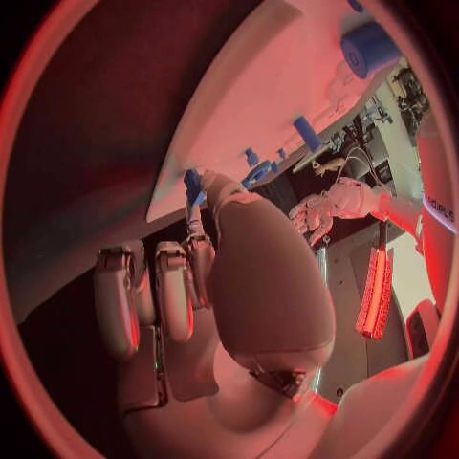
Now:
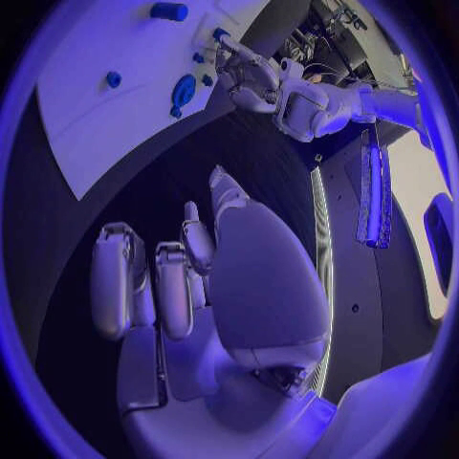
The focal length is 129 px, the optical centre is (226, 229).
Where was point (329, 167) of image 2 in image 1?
[335, 251]
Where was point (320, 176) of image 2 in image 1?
[326, 258]
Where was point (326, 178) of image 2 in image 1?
[331, 261]
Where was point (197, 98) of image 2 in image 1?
hidden
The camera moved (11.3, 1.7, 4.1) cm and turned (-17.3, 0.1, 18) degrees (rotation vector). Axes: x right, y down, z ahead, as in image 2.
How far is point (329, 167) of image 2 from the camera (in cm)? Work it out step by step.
In image 1: (335, 251)
Lens distortion: too large to triangulate
Depth by eye ~ 199.6 cm
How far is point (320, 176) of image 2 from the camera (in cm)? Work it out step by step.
In image 1: (326, 258)
Lens distortion: too large to triangulate
Depth by eye ~ 207.8 cm
